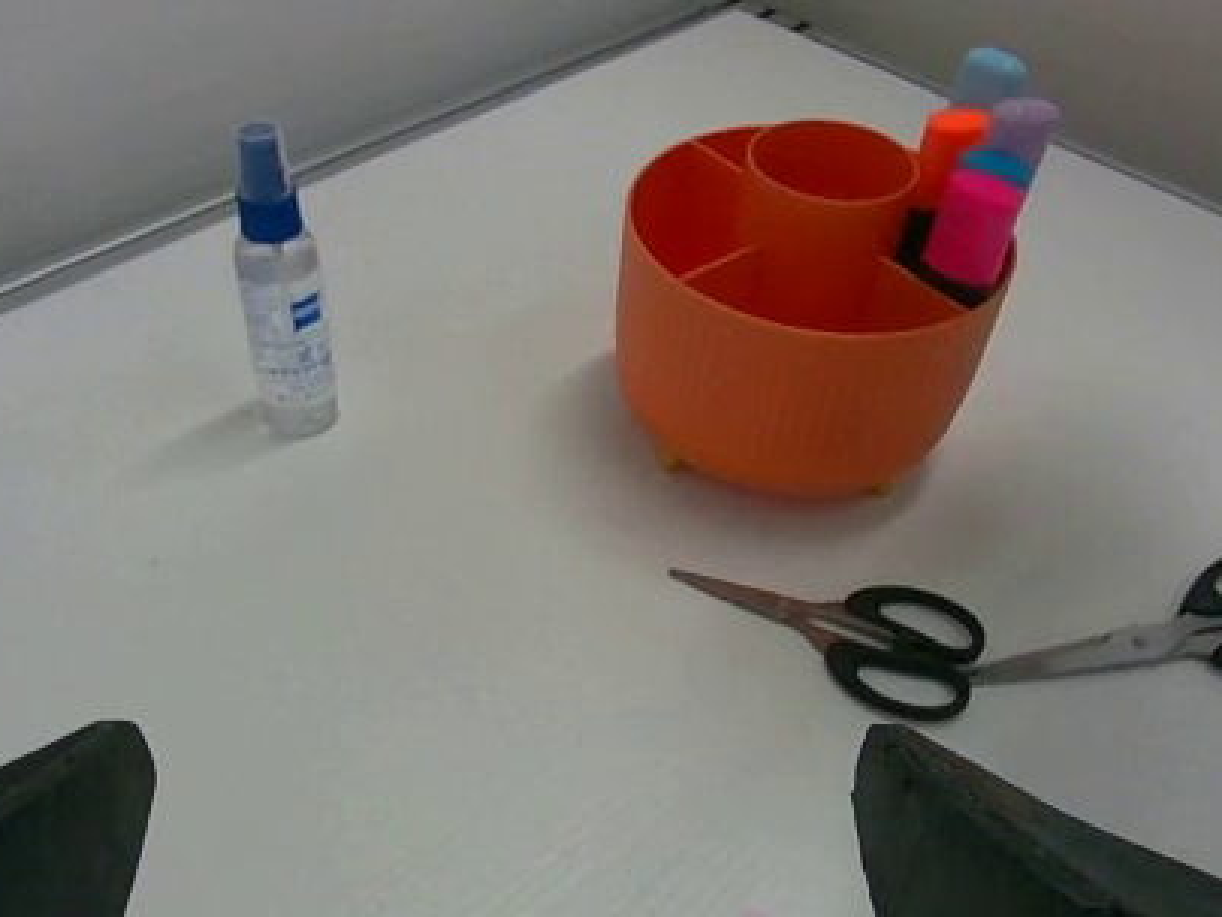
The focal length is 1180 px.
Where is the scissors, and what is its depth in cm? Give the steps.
Location: (858, 640)
Endpoints: (670, 573), (968, 672)
Apparent size = sqrt((968 - 670)^2 + (672 - 573)^2) = 314 px
Real size ≈ 11.3 cm
Depth = focal length * real size / apparent size = 1180 * 11.3 / 314 = 42.5 cm
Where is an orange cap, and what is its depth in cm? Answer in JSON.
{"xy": [961, 128], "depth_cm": 41.3}
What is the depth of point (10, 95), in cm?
55.8
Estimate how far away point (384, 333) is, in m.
0.543
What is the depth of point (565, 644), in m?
0.425
